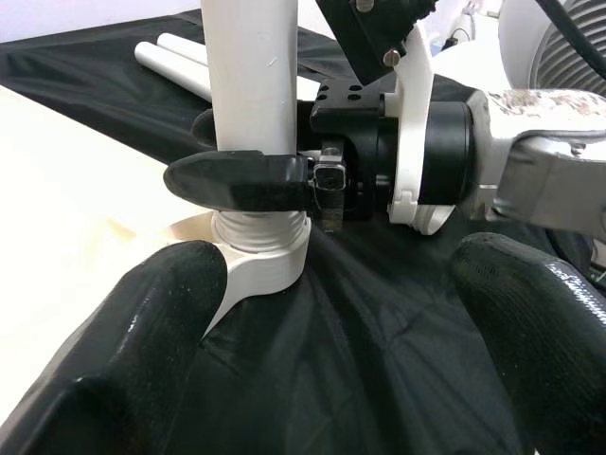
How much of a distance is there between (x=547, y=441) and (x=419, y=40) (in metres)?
0.119

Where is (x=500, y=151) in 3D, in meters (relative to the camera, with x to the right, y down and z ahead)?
(0.074, -0.028, 0.146)

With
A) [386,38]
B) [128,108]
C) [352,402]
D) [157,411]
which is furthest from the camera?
[128,108]

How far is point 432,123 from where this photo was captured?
155 mm

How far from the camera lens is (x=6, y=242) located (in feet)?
0.672

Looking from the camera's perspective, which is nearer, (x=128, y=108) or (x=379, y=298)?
(x=379, y=298)

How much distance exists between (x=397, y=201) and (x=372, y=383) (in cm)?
9.1

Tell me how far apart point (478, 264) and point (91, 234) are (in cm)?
20.0

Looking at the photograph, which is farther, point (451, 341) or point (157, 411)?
point (451, 341)

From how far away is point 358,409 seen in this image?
177 millimetres

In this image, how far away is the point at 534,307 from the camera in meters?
0.068

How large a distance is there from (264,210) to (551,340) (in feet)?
0.382

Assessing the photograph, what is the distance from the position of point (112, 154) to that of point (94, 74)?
0.169 metres

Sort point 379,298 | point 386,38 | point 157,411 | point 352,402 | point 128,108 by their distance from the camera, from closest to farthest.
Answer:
point 157,411 → point 386,38 → point 352,402 → point 379,298 → point 128,108

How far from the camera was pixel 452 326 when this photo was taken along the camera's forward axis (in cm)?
21.4

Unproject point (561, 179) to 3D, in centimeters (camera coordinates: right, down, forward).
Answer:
(9.7, -1.7, 14.6)

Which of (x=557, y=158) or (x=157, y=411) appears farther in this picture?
(x=557, y=158)

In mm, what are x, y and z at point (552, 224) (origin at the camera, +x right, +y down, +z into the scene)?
(102, 0, 159)

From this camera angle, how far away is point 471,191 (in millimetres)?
163

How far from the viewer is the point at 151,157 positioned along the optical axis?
281mm

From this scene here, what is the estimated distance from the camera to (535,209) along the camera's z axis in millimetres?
157

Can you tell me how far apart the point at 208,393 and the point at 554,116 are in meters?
0.187

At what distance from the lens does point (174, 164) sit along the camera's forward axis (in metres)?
0.166
